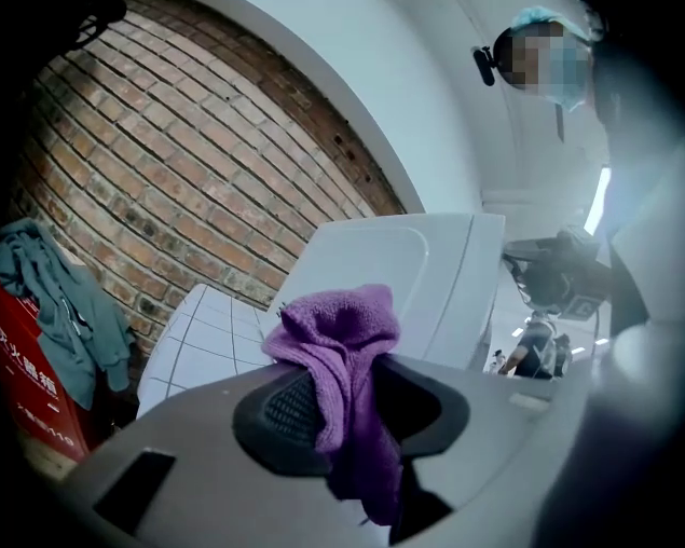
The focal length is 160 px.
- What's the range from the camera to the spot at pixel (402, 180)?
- 23.4 inches
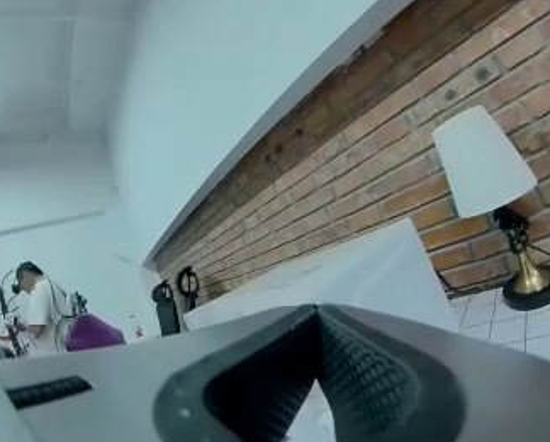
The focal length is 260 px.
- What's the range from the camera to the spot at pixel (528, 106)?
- 13.1 inches
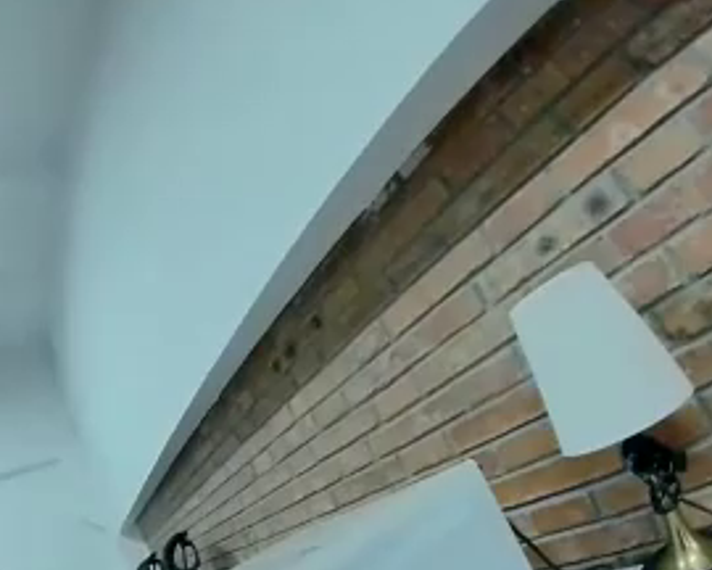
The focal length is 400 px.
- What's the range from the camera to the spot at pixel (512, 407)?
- 22.3 inches
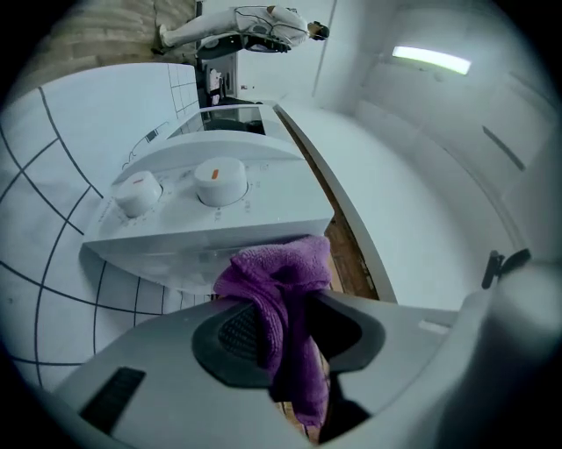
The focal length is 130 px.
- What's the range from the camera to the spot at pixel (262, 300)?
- 3.0 inches
